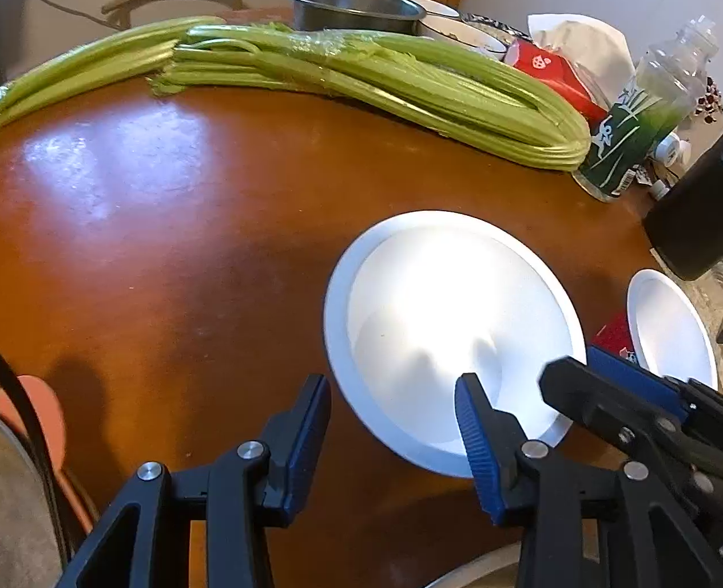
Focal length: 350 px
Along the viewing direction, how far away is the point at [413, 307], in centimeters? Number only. 15.6
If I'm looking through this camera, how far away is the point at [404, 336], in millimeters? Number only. 154
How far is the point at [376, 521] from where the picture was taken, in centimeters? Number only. 12.9
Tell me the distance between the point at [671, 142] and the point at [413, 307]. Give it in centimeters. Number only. 49.3
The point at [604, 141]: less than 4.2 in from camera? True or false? false
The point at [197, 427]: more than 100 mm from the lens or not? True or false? true
